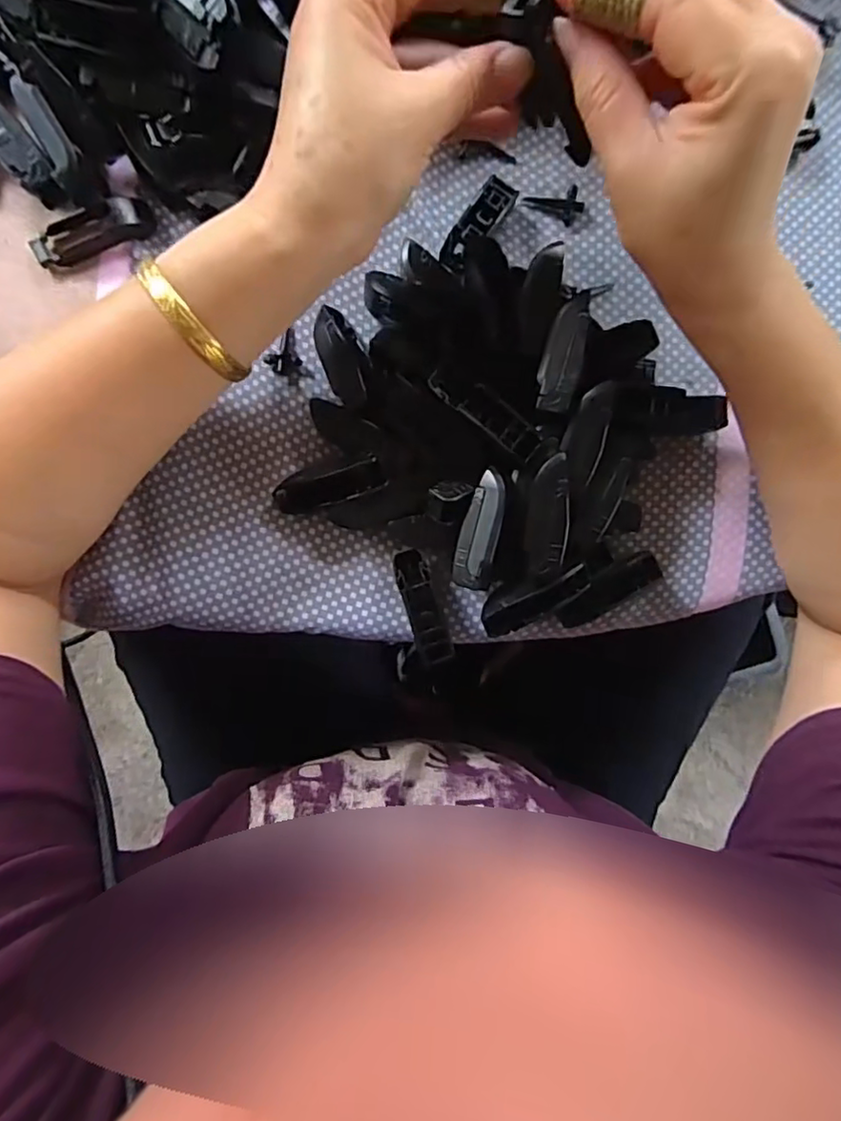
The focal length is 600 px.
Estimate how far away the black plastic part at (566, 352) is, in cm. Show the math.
Edge pixels: (582, 291), (549, 413)
Physical size ≈ 5.5 cm
Size in the image = √((582 - 549)² + (413 - 291)²) = 126 px
Distance from the camera = focal length × physical size / size in the image = 600 × 5.5 / 126 = 26.2 cm
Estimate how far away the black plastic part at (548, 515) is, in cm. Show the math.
Edge pixels: (551, 457), (543, 576)
Physical size ≈ 5.2 cm
Size in the image = √((551 - 543)² + (576 - 457)²) = 119 px
Distance from the camera = focal length × physical size / size in the image = 600 × 5.2 / 119 = 26.2 cm
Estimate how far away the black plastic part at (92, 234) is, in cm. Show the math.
Edge pixels: (34, 257), (150, 207)
Physical size ≈ 6.0 cm
Size in the image = √((150 - 34)² + (257 - 207)²) = 126 px
Distance from the camera = focal length × physical size / size in the image = 600 × 6.0 / 126 = 28.6 cm
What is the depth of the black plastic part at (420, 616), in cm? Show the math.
Edge pixels: (408, 548), (438, 666)
Physical size ≈ 6.0 cm
Size in the image = √((438 - 408)² + (666 - 548)²) = 122 px
Distance from the camera = focal length × physical size / size in the image = 600 × 6.0 / 122 = 29.5 cm
